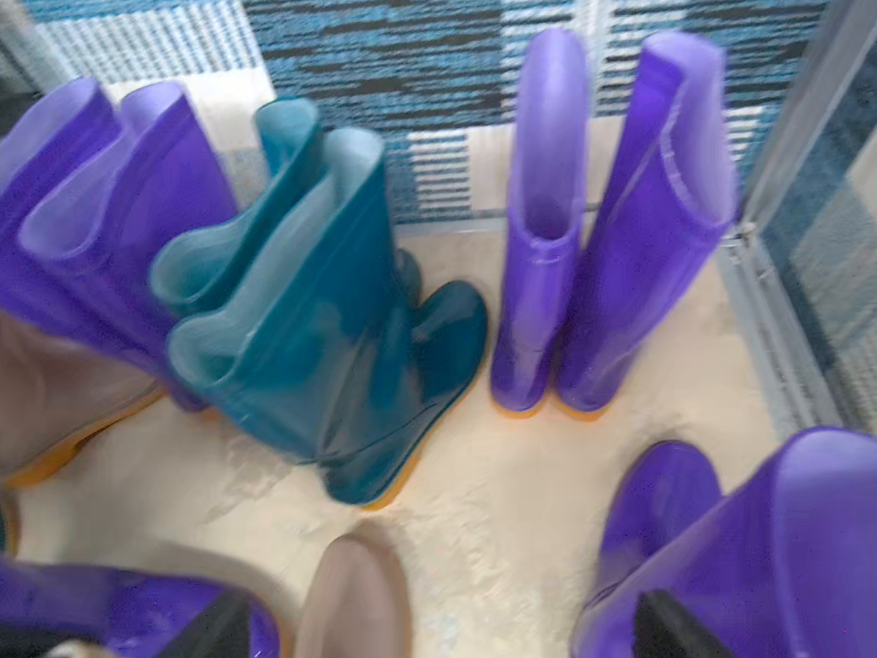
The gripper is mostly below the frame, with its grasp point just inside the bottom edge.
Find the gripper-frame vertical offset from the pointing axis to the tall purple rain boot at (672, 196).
4.8 centimeters up
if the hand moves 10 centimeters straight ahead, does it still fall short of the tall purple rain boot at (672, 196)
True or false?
True
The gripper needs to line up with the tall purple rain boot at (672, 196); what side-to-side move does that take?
11.4 centimeters to the right
